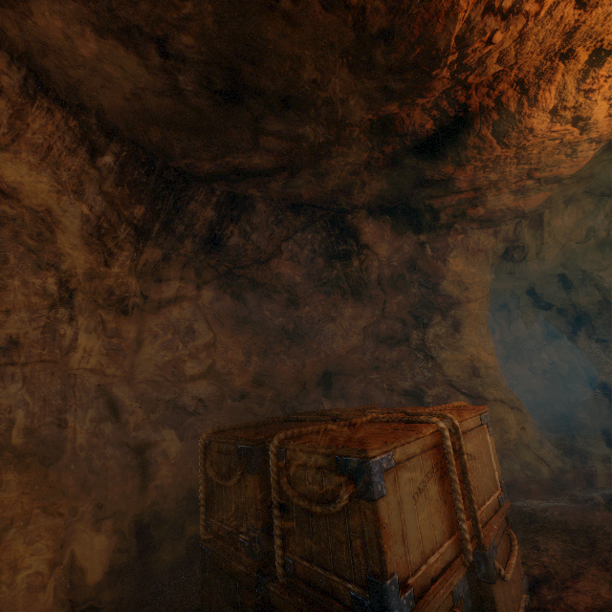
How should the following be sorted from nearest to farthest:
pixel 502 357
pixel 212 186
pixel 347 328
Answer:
1. pixel 212 186
2. pixel 347 328
3. pixel 502 357

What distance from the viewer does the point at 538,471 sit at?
5.55 meters

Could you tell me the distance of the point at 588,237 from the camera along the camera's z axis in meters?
6.88

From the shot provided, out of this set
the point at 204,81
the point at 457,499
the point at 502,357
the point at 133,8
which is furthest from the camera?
the point at 502,357

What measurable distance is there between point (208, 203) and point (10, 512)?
4064 millimetres

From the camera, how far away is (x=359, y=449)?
5.74 feet

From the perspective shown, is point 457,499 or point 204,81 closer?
point 457,499

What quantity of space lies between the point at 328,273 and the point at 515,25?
15.2ft

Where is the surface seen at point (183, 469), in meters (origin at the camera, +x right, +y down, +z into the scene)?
(-1.81, 2.42, 4.52)

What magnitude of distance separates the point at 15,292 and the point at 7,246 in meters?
0.53

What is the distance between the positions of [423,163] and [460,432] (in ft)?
11.8

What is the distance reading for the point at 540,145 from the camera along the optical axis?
3801 mm

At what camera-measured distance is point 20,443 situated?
11.1ft

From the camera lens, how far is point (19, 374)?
3.70 m

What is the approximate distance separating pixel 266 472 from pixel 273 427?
0.51m

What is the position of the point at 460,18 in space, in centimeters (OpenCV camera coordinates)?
(108, -200, 213)

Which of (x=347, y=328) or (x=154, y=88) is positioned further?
(x=347, y=328)

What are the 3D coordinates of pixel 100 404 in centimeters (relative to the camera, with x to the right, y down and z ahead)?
(-299, 144, 446)

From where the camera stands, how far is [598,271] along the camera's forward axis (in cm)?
827

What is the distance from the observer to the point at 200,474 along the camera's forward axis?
9.49 ft

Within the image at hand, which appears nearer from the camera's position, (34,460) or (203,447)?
(203,447)

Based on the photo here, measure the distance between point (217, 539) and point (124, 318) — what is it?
9.67ft

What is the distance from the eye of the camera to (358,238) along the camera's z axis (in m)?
6.19
